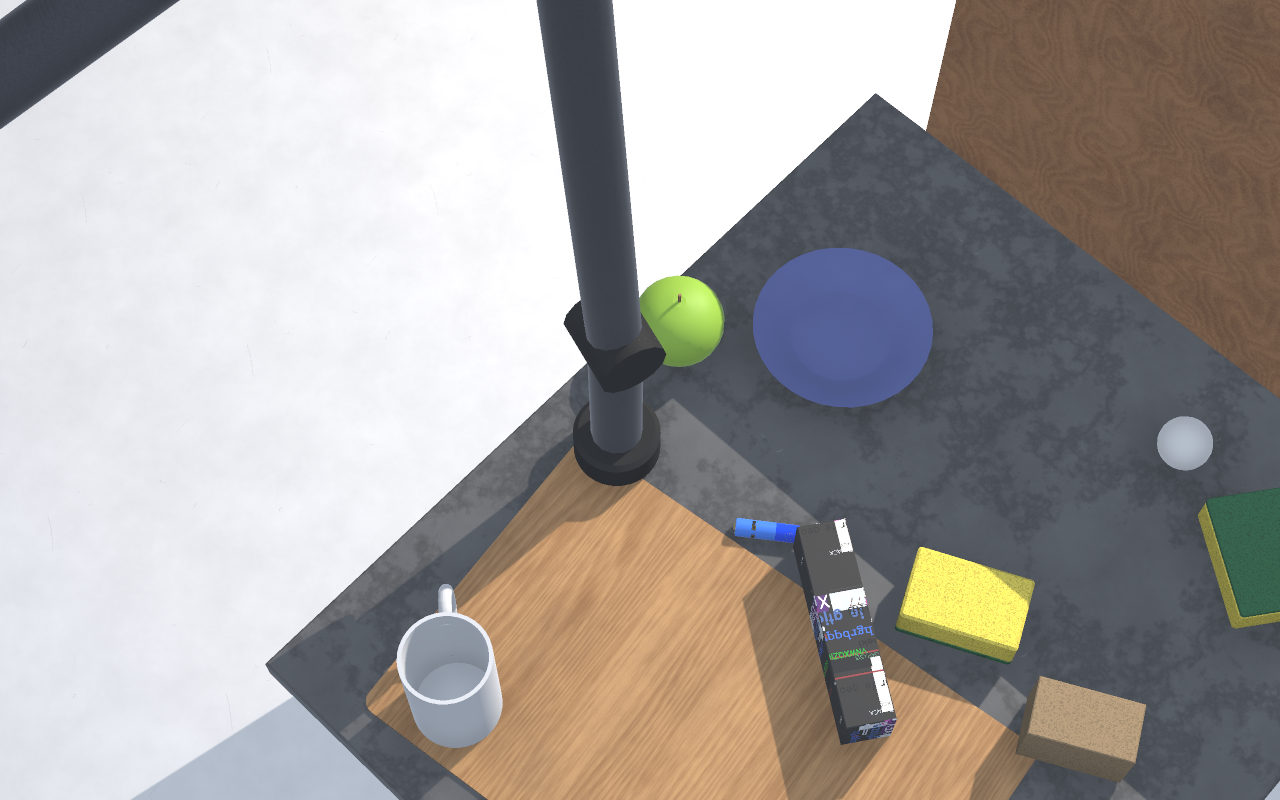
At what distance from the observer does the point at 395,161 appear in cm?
248.9

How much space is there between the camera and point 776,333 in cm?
167.0

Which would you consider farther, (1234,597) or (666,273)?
(666,273)

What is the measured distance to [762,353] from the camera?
165.1 centimetres

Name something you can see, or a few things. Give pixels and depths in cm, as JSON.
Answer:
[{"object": "battery", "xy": [765, 530], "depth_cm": 159.2}, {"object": "ball", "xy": [1185, 443], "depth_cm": 159.5}]

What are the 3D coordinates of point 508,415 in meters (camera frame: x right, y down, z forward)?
(-0.151, 0.018, 2.342)

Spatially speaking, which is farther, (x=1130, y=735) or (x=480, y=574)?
(x=480, y=574)

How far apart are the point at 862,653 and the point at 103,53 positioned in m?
0.78

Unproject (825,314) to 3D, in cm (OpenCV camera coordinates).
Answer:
(15.3, -7.0, 168.5)

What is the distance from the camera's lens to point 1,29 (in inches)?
37.12

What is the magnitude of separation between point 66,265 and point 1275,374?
1386 millimetres

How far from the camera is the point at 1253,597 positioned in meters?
1.55

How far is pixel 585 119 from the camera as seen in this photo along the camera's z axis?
3.797 ft

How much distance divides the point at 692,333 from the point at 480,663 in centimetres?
30.8

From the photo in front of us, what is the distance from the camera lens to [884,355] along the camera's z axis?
5.475ft

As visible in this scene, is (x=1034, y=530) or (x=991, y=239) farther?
(x=991, y=239)

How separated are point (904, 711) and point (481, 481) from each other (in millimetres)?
376

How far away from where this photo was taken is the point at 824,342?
1674mm
